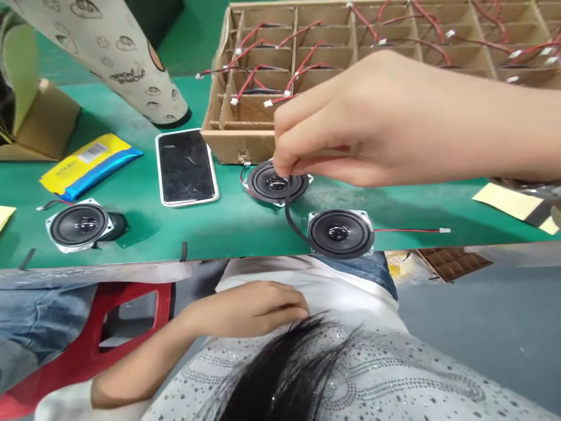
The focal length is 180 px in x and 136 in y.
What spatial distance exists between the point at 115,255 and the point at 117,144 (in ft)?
0.681

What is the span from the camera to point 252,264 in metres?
0.353

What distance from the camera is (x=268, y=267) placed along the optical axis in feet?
1.132

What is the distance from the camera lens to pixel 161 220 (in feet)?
0.762

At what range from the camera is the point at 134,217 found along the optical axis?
0.771 ft

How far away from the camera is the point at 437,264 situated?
2.958 feet

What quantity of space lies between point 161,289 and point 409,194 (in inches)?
40.66

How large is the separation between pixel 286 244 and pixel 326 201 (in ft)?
0.290

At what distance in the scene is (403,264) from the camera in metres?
0.773

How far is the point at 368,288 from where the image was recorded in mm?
323

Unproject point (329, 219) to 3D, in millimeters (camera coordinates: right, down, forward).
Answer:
(54, 14, 203)

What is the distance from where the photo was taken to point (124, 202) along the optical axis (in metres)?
0.241

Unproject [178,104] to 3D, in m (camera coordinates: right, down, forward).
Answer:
(-0.139, -0.192, 0.243)

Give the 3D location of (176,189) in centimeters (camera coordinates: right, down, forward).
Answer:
(-13.6, -3.7, 23.1)

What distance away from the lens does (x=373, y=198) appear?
24.1 cm
